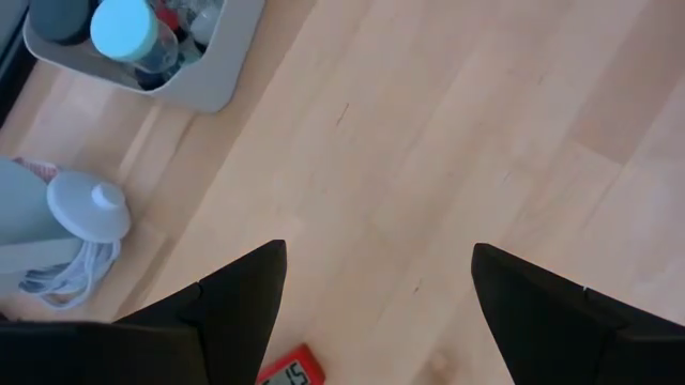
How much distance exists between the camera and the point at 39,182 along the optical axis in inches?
10.93

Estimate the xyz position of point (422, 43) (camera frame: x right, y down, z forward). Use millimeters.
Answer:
(64, -128, 290)

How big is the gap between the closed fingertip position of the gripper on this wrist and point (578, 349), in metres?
0.058

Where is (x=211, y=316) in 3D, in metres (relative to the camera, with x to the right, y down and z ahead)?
(-0.024, 0.022, 0.062)

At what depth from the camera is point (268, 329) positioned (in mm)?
92

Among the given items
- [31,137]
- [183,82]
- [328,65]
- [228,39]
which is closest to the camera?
[183,82]

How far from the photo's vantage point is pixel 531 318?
0.250 feet

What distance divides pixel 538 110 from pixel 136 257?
0.372m

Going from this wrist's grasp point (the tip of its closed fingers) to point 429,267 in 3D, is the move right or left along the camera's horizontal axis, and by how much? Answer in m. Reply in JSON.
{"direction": "right", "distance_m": 0.057}

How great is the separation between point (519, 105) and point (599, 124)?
0.198 ft

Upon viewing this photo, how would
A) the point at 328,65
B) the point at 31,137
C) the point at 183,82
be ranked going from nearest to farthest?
1. the point at 183,82
2. the point at 328,65
3. the point at 31,137

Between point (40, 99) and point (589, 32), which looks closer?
point (589, 32)

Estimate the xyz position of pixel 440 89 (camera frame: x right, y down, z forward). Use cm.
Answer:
(7.8, -8.8, 28.5)

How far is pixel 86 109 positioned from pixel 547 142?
42.7 cm

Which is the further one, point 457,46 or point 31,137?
point 31,137

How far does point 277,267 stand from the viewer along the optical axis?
0.316ft

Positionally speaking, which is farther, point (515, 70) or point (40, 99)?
point (40, 99)

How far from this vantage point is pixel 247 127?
311 mm

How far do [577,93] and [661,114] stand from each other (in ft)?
0.197

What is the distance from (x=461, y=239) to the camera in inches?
10.84

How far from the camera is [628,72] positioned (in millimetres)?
262

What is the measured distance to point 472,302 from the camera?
0.271 m

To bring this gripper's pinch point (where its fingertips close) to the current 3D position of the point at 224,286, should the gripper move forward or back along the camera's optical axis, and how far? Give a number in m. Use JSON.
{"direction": "back", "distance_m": 0.036}

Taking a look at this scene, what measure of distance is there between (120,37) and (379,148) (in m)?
0.197

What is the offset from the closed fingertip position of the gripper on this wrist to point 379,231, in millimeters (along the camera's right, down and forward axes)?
(18, 10, 177)

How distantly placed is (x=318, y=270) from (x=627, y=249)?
0.777 ft

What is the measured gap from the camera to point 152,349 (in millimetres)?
47
